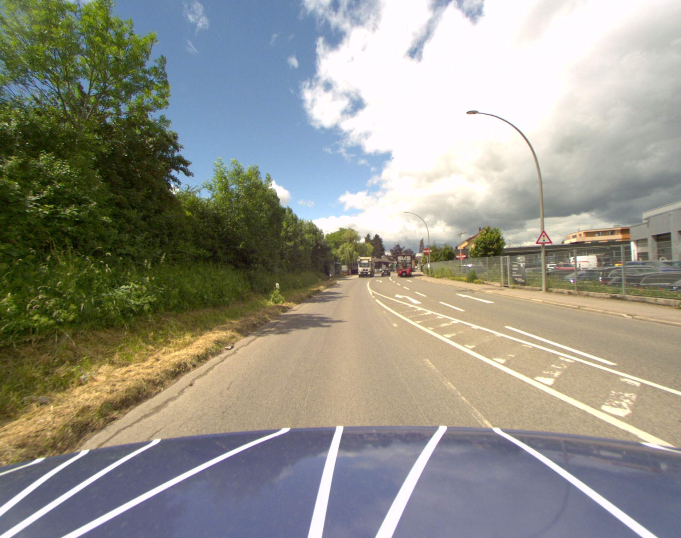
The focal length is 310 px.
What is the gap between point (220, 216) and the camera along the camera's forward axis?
14.5m

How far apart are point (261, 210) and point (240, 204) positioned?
3.97ft

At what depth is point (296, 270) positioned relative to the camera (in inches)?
1091

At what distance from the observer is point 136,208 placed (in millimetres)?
9339

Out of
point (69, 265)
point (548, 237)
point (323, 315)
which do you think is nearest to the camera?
point (69, 265)

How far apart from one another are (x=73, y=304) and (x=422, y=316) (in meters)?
9.10

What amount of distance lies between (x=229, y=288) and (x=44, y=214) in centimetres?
576

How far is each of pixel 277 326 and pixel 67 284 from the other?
199 inches

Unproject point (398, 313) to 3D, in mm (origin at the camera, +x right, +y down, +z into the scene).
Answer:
(2114, 1630, 11095)

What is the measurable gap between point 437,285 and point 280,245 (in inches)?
578

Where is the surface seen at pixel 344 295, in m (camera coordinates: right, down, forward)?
(0.23, 1.72, 19.69)

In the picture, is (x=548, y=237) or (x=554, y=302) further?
(x=548, y=237)

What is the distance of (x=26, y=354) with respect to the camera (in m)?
4.30

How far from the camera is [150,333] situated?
6.68 meters

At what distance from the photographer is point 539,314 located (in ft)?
33.4

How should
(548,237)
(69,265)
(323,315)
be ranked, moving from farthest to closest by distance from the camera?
(548,237) → (323,315) → (69,265)

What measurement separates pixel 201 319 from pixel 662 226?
46735 millimetres

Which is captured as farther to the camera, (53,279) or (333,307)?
(333,307)

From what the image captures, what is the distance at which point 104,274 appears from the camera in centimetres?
668

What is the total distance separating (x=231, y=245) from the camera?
1520 centimetres

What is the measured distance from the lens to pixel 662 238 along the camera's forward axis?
34228 mm

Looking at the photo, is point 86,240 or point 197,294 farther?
point 197,294

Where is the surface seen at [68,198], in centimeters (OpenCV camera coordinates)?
(-586, -152, 660)
